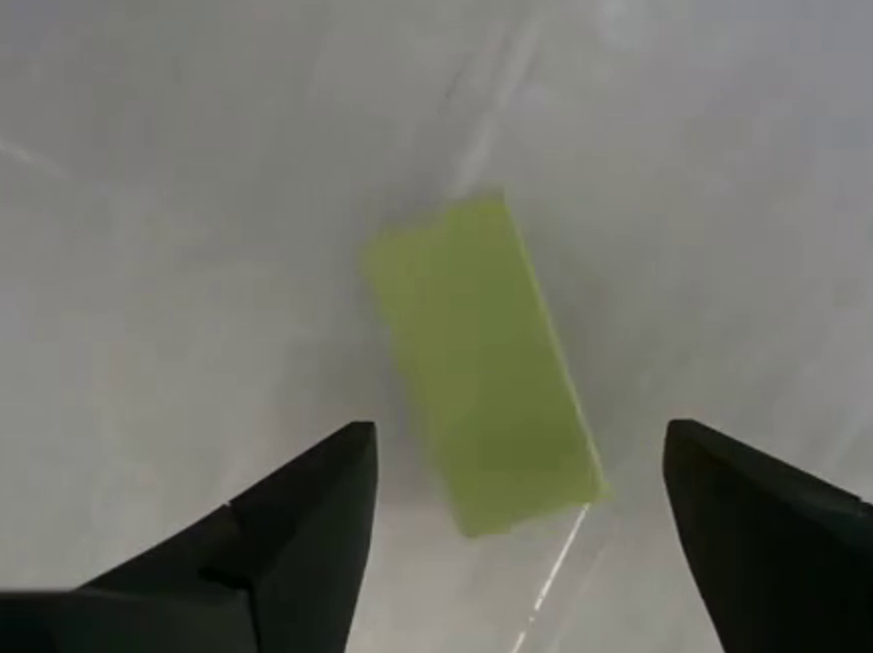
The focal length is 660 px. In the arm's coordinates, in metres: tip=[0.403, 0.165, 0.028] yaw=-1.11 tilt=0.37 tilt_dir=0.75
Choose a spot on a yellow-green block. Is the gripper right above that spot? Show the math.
Yellow-green block: at (483, 364)
Where the gripper would land: (537, 443)
Gap right in the image ≈ -0.010 m
Gap up in the image ≈ 0.015 m
Image right, in the arm's axes = (cos(yaw), sin(yaw)) = (cos(-1.11), sin(-1.11)) = (0.445, -0.896)
Image up, in the arm's axes = (-sin(yaw), cos(yaw)) = (0.896, 0.445)
Move = gap right × image right + gap up × image up = -0.010 × (0.445, -0.896) + 0.015 × (0.896, 0.445) = (0.009, 0.016) m
New position = tip + move = (0.403, 0.165) + (0.009, 0.016) = (0.412, 0.181) m
Length of the move = √(0.009² + 0.016²) = 0.018 m
Lined up (within 0.02 m)? 0.018 < 0.02, so yes
